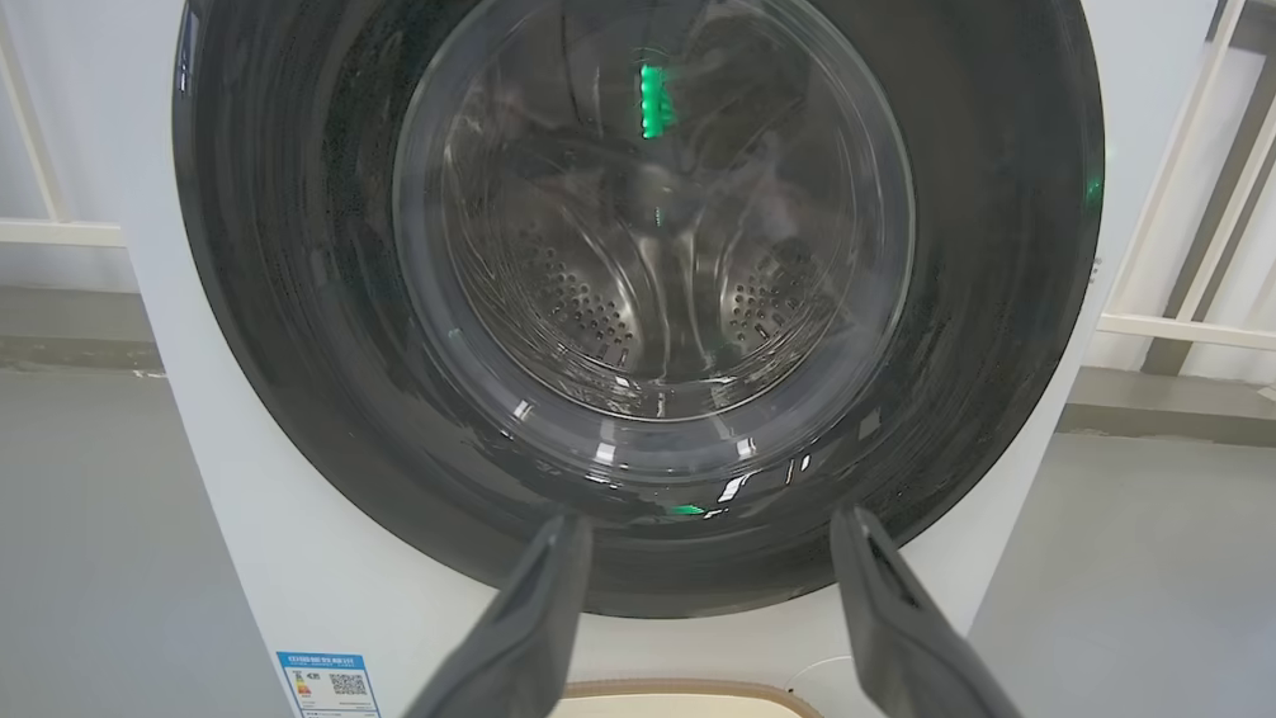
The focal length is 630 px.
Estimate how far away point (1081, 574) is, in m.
0.837
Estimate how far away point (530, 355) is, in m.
0.395
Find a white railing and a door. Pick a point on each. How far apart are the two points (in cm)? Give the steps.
White railing: at (1251, 332), depth ≈ 119.3 cm
Door: at (299, 294), depth ≈ 31.2 cm
Offset in the image plane ≈ 124.9 cm
Depth offset = 119.3 − 31.2 = 88.1 cm
Distance = √(offset in the image plane² + depth offset²) = √(124.9² + 88.1²) = 152.8 cm
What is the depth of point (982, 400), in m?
0.361
